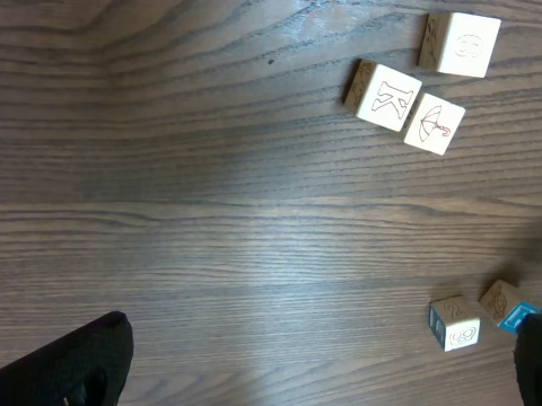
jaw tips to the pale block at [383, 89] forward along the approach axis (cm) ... 13.5
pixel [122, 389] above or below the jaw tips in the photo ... below
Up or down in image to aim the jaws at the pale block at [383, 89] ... up
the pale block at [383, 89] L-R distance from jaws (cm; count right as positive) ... 3.5
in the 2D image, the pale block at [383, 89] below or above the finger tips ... above
